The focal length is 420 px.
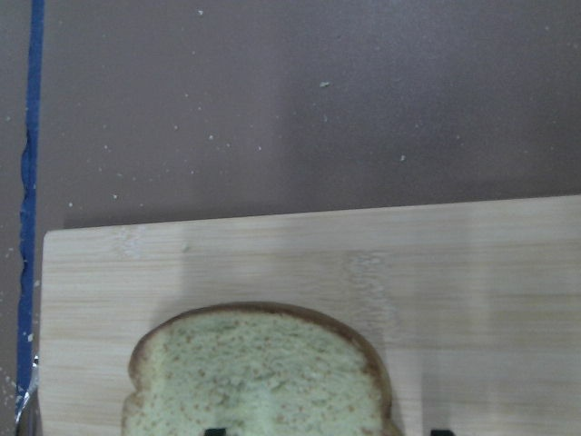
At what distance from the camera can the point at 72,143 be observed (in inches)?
9.26

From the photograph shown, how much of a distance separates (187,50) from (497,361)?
205 mm

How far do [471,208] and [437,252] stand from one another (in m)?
0.022

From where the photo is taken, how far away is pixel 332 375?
0.151m

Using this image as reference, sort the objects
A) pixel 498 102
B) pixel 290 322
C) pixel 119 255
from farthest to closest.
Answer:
1. pixel 119 255
2. pixel 498 102
3. pixel 290 322

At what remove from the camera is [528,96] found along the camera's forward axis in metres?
0.175

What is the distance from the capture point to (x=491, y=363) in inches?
6.16

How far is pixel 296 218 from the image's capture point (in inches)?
7.14

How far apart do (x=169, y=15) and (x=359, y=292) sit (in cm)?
17.8

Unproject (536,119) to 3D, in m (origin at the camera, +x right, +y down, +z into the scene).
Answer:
(0.101, -0.040, 0.173)

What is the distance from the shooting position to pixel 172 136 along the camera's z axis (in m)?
0.219

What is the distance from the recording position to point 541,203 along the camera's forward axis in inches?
6.25

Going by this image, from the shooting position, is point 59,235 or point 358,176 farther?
point 59,235

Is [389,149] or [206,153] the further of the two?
[206,153]

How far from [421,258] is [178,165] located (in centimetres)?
12.8

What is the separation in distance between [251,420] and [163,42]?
7.55 inches

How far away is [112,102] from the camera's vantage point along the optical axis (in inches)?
9.11

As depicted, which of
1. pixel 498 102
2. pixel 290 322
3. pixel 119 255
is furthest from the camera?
pixel 119 255

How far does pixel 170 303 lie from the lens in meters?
0.192

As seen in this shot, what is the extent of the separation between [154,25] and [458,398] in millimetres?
232

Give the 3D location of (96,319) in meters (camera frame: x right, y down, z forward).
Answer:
(-0.093, 0.049, 0.200)

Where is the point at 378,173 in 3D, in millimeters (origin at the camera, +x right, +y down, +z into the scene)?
(39, -19, 188)

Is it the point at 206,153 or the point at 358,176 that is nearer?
the point at 358,176
